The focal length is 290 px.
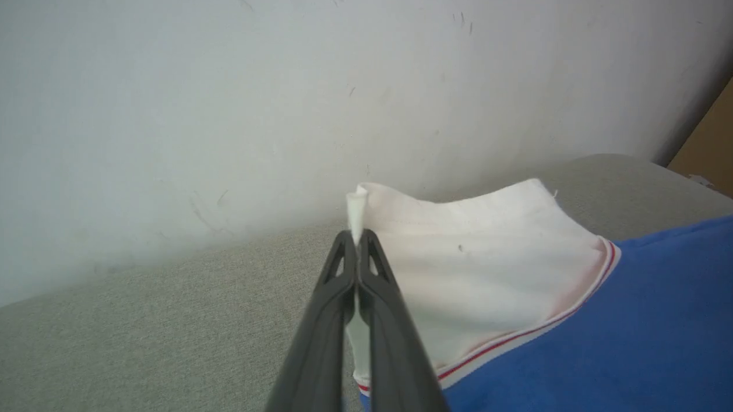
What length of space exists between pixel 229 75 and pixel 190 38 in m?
0.05

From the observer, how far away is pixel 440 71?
41.8 cm

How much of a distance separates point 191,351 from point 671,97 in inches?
41.22

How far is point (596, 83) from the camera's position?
54.1 centimetres

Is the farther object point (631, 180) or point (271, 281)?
point (631, 180)

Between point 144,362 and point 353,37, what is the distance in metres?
0.39

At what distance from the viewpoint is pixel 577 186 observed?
393 millimetres

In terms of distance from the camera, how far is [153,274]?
0.29 metres

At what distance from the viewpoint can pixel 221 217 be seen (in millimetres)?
446

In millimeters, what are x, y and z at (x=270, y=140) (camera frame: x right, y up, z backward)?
(-134, 91, -397)

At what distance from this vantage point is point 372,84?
396 millimetres

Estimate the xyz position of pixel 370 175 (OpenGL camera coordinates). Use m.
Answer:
(0.007, 0.052, -0.490)

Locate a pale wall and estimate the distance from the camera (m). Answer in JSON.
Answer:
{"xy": [228, 99], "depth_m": 0.349}

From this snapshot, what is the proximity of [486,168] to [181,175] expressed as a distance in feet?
1.73

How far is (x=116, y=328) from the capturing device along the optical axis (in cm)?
24.3

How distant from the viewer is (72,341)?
233mm

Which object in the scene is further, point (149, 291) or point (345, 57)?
point (345, 57)

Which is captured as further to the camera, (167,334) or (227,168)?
(227,168)
